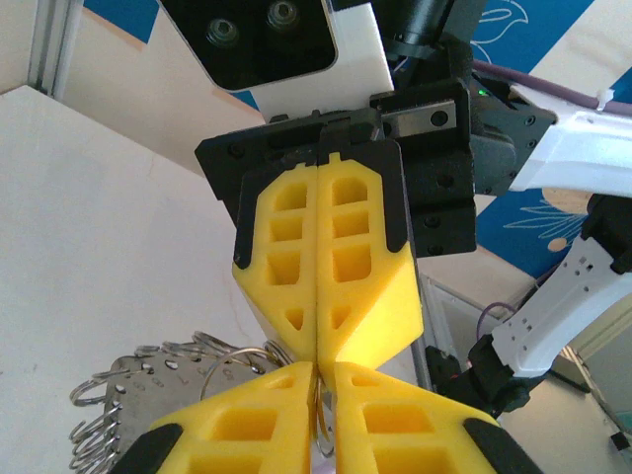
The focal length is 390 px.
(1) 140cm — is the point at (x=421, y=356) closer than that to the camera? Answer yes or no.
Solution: Yes.
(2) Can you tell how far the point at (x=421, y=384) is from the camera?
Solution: 59.1cm.
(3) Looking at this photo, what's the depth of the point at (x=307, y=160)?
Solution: 12.5cm.
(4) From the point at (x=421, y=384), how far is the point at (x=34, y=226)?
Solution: 55.2cm.
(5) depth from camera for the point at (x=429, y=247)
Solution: 16.2cm.
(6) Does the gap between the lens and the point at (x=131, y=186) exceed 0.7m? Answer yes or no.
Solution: No.
